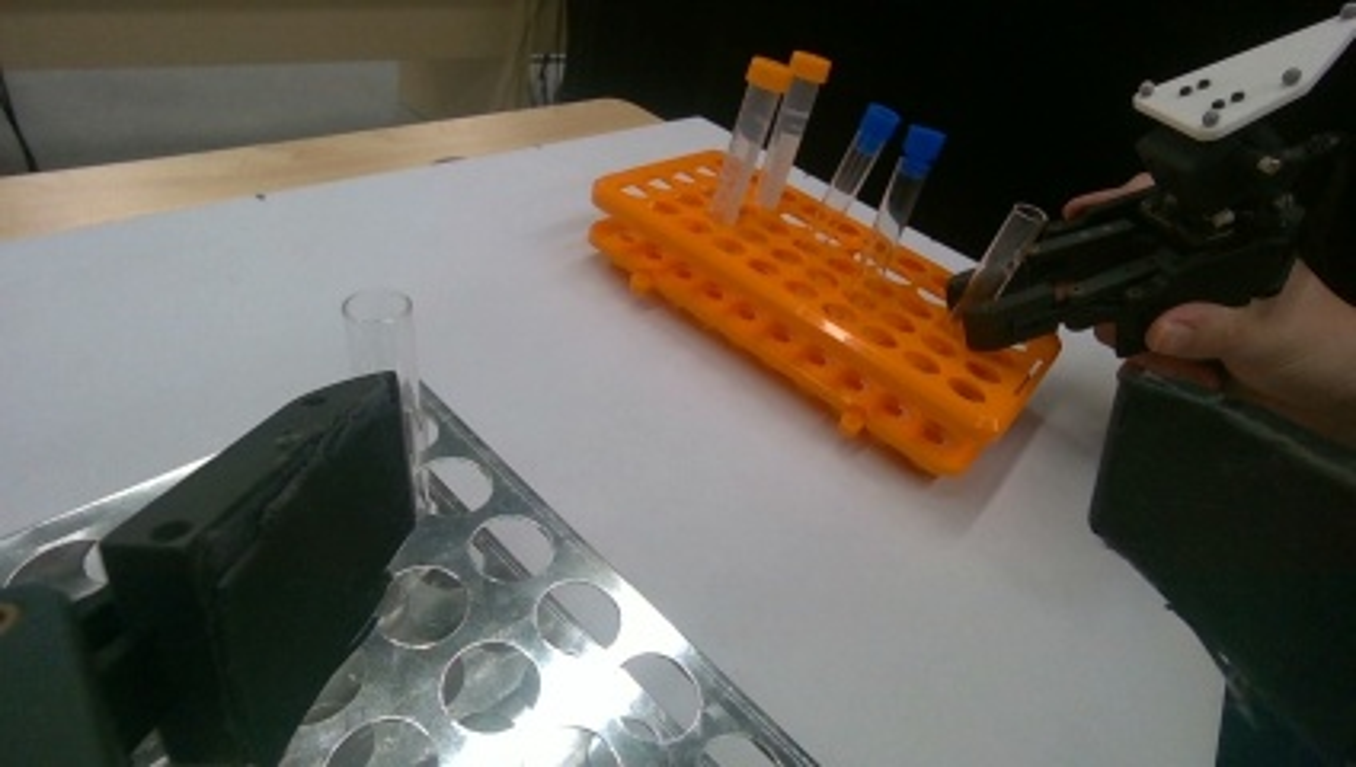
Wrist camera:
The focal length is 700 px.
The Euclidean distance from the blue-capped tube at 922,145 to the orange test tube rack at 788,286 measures 3.4 inches.
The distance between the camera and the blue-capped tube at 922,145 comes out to 12.1 inches.
